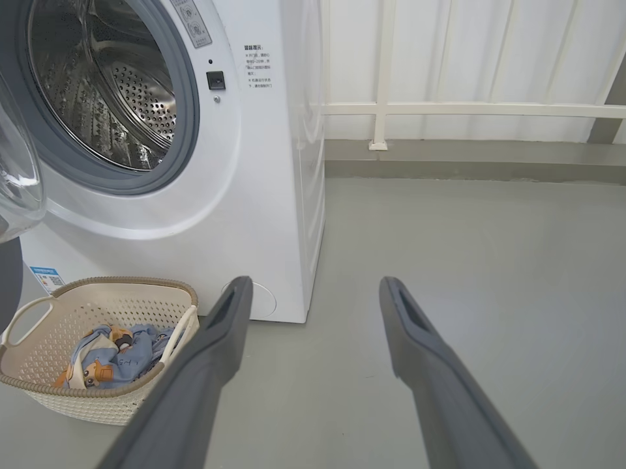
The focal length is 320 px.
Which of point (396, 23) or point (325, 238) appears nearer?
point (325, 238)

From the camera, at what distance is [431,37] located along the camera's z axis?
3.382 ft

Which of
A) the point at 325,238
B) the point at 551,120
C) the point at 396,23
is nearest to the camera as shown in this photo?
the point at 325,238

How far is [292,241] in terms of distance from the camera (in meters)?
0.49

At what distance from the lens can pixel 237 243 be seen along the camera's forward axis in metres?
0.51

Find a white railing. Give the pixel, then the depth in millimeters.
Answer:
[508, 109], 1082 millimeters

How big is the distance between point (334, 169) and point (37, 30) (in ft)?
2.88

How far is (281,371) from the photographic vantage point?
1.817ft

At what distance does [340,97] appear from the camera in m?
1.15

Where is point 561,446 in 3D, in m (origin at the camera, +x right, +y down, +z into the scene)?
(0.341, 0.291, 0.438)

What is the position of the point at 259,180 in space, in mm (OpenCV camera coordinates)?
(-73, -73, 442)

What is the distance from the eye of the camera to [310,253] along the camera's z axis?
0.63 m

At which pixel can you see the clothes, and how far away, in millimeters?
(111, 357), 471 millimeters

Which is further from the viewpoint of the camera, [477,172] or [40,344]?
[477,172]

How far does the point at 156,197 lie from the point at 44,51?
0.912ft

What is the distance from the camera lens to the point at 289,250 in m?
0.51

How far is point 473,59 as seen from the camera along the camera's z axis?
1053mm

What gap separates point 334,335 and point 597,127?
1.29 m

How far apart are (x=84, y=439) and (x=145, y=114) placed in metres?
0.60

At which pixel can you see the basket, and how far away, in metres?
(83, 395), 0.385 metres
